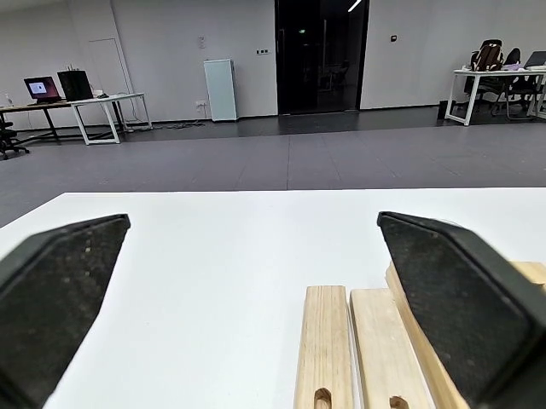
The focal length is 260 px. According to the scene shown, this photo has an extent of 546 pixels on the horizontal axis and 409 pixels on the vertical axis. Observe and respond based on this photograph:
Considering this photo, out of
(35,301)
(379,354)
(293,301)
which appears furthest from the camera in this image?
(293,301)

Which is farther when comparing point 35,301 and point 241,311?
point 241,311

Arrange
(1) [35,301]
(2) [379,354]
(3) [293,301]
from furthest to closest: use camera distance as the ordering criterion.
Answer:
(3) [293,301] > (2) [379,354] > (1) [35,301]

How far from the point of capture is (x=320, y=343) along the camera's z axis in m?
0.216

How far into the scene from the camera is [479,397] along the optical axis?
5.4 centimetres

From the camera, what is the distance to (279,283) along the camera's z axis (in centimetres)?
30.9

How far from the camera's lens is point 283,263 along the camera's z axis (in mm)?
345

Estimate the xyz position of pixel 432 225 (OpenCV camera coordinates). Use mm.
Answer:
(44, 3, 70)

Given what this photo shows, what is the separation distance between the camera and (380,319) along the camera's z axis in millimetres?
232

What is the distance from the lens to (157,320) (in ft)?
0.888

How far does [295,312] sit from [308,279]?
0.056m

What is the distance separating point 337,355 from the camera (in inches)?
8.03

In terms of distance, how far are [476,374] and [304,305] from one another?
0.211 m

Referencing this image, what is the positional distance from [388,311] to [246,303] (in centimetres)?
14.3

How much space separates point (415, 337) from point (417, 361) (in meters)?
0.024

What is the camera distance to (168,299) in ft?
0.977

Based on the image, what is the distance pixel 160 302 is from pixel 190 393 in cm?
11.9

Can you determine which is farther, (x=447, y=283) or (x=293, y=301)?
(x=293, y=301)

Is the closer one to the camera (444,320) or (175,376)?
(444,320)

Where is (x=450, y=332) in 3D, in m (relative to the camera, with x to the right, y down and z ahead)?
(0.045, 0.029, 0.064)

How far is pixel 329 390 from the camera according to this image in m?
0.183

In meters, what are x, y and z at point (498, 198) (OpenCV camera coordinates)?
(0.404, -0.028, 0.456)

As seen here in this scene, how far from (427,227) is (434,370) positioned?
18.2cm
